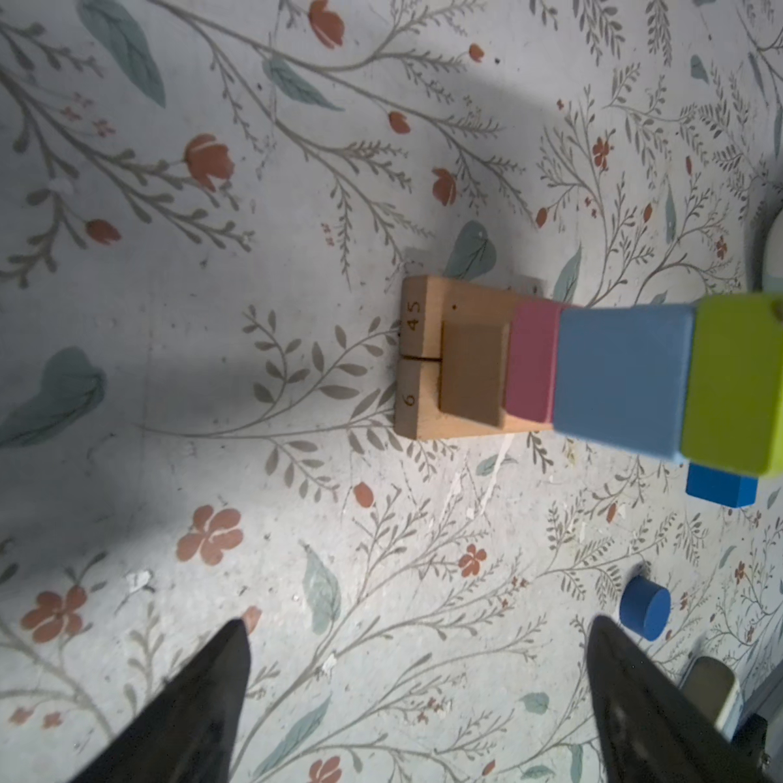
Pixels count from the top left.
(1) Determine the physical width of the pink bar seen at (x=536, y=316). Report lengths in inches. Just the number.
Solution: 0.5
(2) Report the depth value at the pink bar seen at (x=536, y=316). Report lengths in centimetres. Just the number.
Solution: 11.2
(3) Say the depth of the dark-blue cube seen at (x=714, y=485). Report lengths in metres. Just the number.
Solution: 0.279
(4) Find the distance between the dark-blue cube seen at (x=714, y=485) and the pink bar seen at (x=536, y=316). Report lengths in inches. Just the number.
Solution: 9.5
